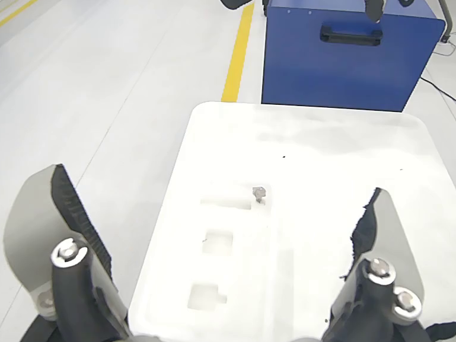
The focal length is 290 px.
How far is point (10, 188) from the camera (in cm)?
138.8
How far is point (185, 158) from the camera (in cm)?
65.1
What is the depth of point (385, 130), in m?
0.693
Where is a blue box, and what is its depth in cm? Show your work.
Pixel: (312, 15)
Edges: (266, 28), (439, 38)
Size in the image = √((439 - 266)² + (38 - 28)²) = 173 px
Physical size ≈ 40.6 cm
Distance from the camera = focal length · physical size / size in the image = 290 · 40.6 / 173 = 68.1 cm
